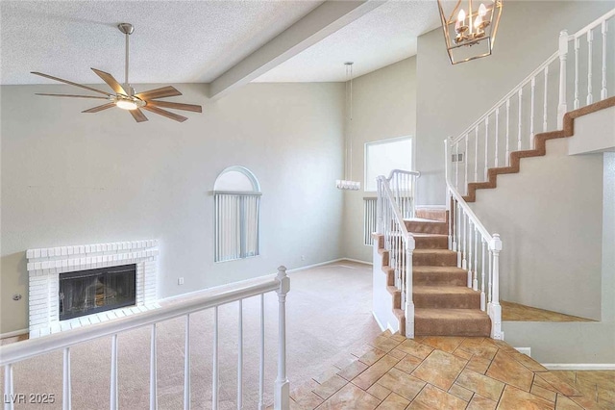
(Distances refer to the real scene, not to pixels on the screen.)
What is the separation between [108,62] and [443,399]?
471 centimetres

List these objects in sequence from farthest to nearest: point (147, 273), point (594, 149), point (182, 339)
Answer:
point (147, 273)
point (182, 339)
point (594, 149)

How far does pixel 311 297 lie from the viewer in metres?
5.29

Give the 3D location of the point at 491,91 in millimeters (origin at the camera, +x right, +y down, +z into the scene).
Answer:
(2985, -1832, 4895)

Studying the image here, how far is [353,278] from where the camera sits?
650cm

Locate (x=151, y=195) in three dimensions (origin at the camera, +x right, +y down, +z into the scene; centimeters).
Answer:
(-260, -15, 502)

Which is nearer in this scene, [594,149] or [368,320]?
[594,149]

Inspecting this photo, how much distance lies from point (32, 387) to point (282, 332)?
104 inches

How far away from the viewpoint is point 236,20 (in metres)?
3.19

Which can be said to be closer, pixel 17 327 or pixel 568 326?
pixel 568 326

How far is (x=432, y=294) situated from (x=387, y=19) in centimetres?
431

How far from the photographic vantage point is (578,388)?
2836 millimetres

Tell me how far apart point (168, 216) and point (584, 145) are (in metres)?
5.75

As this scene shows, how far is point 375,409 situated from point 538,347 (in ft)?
7.35

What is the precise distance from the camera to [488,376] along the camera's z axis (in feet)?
7.98

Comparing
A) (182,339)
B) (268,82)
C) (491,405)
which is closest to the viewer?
(491,405)

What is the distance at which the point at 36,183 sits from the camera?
4.03 m

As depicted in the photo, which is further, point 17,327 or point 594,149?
point 17,327

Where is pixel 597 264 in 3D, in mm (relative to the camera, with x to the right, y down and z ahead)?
(3142, 641, 3271)

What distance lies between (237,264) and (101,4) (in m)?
4.67

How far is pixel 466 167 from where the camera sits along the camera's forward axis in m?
4.58

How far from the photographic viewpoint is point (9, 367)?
114 cm

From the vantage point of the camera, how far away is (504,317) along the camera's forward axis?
3305 millimetres
